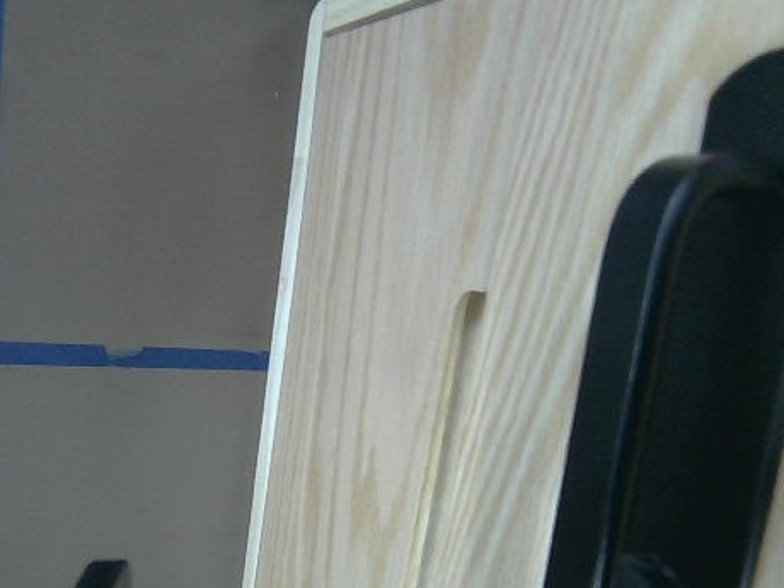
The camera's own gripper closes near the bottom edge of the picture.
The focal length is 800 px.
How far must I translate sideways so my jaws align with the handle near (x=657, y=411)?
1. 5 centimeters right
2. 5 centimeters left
1

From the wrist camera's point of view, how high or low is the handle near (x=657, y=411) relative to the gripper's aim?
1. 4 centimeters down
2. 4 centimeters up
2

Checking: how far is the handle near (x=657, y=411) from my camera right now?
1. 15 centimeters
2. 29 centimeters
1

